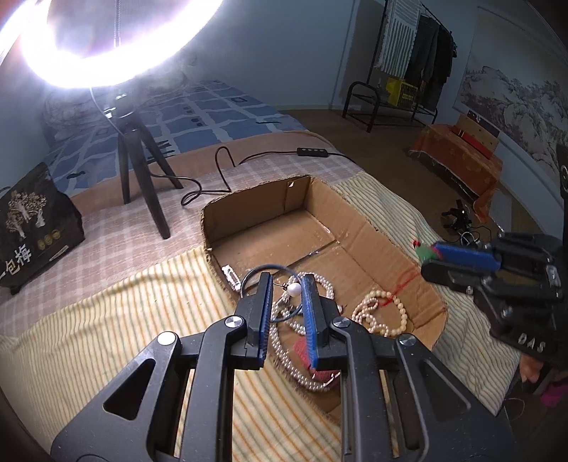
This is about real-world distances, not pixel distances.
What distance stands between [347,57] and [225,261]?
2153 mm

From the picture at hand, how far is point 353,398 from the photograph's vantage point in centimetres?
4.4

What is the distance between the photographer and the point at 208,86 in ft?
3.30

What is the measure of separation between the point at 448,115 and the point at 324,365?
136.44 inches

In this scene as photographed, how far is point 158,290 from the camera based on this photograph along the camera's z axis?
0.709 ft

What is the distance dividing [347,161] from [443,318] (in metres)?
0.39

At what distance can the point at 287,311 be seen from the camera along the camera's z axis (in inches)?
8.51

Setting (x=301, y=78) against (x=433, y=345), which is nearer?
(x=433, y=345)

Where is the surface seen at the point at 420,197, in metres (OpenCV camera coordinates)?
(0.764, -0.154, 1.055)

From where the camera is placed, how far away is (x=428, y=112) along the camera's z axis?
6.915 ft

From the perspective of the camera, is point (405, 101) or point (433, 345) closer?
point (433, 345)

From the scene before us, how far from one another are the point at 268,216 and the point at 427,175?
1429 millimetres

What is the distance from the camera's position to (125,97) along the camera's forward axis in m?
0.18

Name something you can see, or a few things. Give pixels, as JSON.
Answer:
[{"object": "pearl earring", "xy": [293, 290]}]

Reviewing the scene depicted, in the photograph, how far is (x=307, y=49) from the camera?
1355 millimetres

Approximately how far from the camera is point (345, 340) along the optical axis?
0.07 m

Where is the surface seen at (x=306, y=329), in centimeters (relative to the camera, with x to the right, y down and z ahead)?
(0.9, 4.3, 8.2)

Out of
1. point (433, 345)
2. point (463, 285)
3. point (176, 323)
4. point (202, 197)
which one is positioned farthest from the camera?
point (202, 197)
